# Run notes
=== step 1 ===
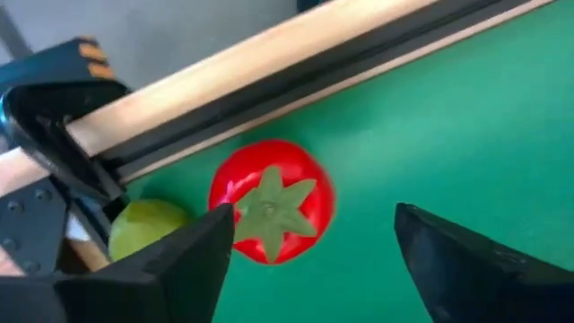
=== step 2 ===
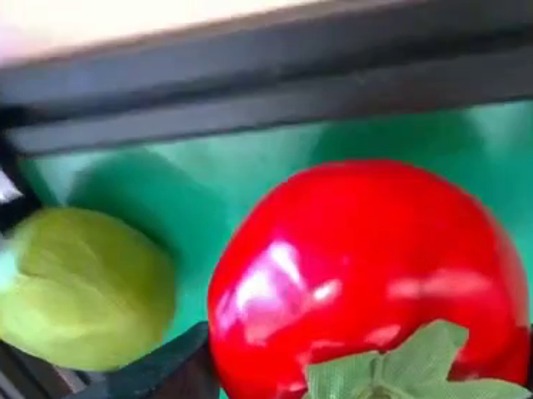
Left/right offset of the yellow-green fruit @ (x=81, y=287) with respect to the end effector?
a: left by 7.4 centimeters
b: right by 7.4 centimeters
a
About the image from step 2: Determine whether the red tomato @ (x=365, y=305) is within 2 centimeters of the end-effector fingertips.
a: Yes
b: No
b
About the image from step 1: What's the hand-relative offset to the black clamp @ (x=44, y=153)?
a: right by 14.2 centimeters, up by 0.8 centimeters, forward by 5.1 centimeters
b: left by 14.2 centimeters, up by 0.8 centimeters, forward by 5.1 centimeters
b
